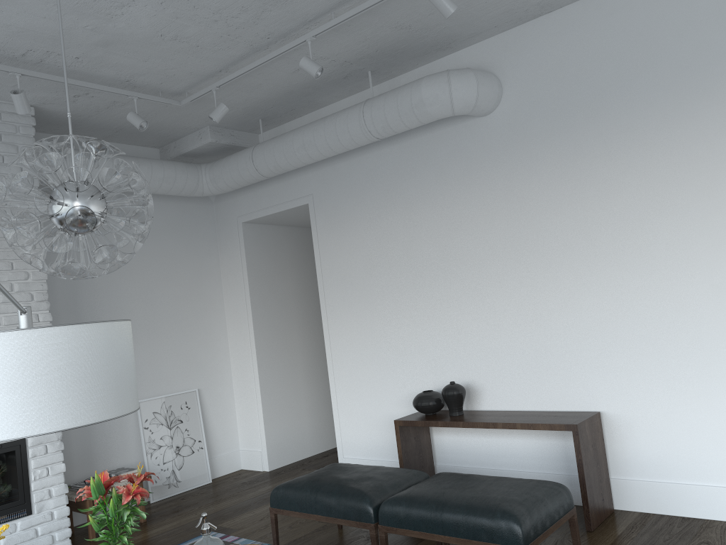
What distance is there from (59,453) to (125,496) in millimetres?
2580

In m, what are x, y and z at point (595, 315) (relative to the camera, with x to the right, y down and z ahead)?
(1.48, 0.27, 4.01)

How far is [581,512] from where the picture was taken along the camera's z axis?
13.0ft

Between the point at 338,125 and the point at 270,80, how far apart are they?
0.61m

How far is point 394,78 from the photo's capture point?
497 cm

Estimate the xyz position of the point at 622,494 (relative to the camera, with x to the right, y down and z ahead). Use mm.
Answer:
(1620, 1385, 3919)

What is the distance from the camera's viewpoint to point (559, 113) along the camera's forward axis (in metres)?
4.12

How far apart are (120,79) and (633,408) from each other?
4029mm

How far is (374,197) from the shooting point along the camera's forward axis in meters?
5.14

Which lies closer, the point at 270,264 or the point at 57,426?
the point at 57,426

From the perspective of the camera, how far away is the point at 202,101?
4974mm

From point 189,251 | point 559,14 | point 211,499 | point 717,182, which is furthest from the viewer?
point 189,251

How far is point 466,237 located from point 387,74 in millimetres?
1427

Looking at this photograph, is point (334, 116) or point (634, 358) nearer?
point (634, 358)

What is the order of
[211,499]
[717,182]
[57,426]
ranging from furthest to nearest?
[211,499]
[717,182]
[57,426]

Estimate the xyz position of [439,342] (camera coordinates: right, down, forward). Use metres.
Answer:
(0.58, 0.53, 4.78)

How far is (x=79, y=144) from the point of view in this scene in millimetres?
2369

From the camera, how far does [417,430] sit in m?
4.69

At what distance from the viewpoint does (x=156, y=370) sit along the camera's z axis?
5.76 m

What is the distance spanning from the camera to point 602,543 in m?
3.46

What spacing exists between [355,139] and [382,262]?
3.31 feet

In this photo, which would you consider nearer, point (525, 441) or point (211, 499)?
point (525, 441)

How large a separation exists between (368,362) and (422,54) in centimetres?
246
